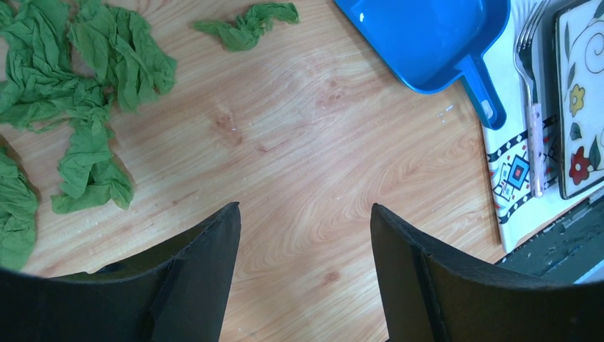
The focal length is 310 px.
Q1. Lateral offset, tool tip to the blue dustpan at (420, 36)? Give it in centimetres.
A1. right 9.8 cm

Q2. Could you tell me how far to the left or right the paper scraps at (78, 93) is from the fingers? Give it in centimetres.
A2. left 13.1 cm

Q3. How far must you still advance to be level with the blue dustpan at (420, 36)? Give it in centimetres.
A3. about 17.7 cm

Q4. Would the hand remain short of the paper scraps at (78, 93) following a 10 cm forward move along its axis?
A4. nope

